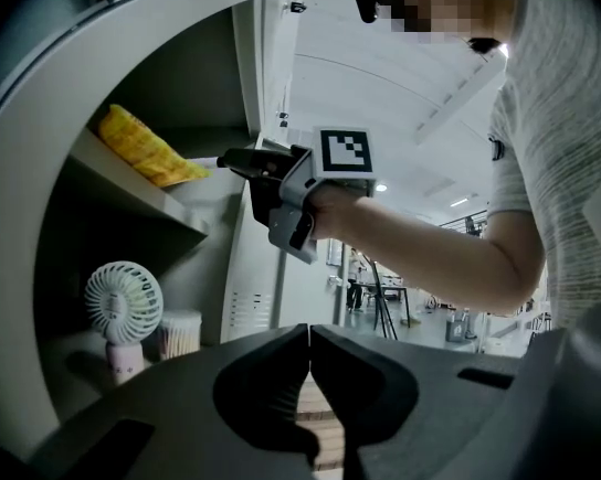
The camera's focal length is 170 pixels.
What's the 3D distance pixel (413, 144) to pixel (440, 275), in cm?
About 244.3 centimeters.
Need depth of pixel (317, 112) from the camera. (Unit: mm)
It's roughly 1646 millimeters from the lens.
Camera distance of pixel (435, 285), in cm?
Its depth is about 14.0 centimeters.
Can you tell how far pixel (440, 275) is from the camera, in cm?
Somewhere near 13.3 centimeters.
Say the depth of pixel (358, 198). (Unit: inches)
About 6.6 inches from the camera.
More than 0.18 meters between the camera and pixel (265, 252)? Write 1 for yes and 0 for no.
1
